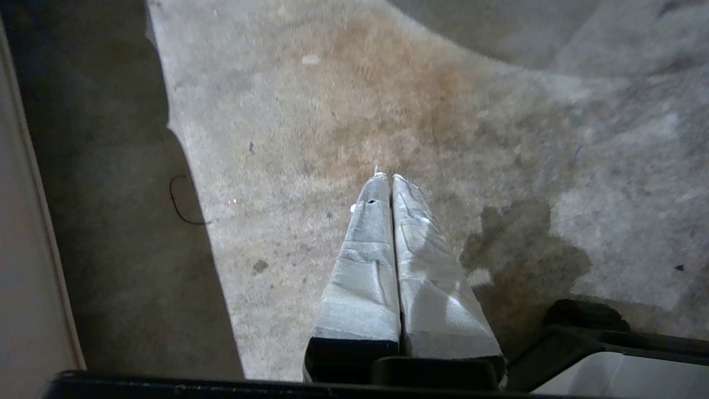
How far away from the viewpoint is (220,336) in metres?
0.58

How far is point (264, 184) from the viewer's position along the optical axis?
1.907 feet

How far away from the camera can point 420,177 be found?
57.9 centimetres

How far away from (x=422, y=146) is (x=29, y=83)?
654mm

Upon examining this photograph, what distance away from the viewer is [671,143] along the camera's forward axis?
0.58 meters

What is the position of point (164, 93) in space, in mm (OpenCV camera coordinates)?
(-311, -182, 586)

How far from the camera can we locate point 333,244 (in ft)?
1.90

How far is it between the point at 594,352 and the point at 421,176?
1.081 feet

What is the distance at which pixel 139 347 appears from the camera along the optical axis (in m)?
0.58

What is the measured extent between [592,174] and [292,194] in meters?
0.49

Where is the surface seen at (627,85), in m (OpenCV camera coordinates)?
(0.444, -0.194, 0.577)

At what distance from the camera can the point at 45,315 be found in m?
0.41

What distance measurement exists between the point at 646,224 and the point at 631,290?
0.11 meters

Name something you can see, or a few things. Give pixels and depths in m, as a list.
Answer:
- brownish stain [388,95]: 0.581 m

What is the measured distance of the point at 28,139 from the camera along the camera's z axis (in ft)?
1.46
